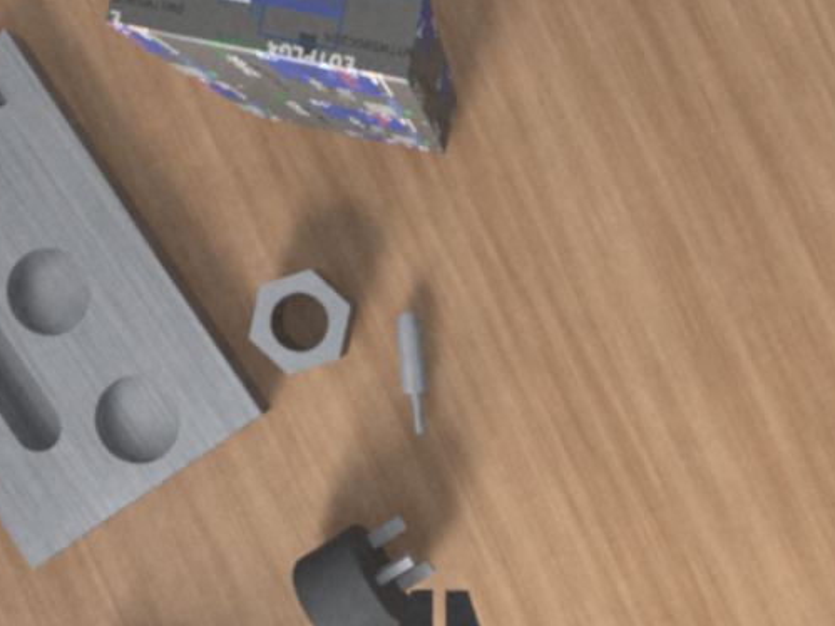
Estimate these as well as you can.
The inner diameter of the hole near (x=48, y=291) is 38 mm.
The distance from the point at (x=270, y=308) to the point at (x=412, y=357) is 62 mm.
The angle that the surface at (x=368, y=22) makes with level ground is 0°.
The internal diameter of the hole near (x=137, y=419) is 38 mm.
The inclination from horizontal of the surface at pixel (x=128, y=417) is 0°.
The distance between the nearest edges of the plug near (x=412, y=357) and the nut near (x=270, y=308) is 18 mm.
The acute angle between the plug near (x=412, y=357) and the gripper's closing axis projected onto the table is 84°.
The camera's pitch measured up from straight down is 7°.
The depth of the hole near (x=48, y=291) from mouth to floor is 10 mm.
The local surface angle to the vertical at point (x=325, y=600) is 82°.
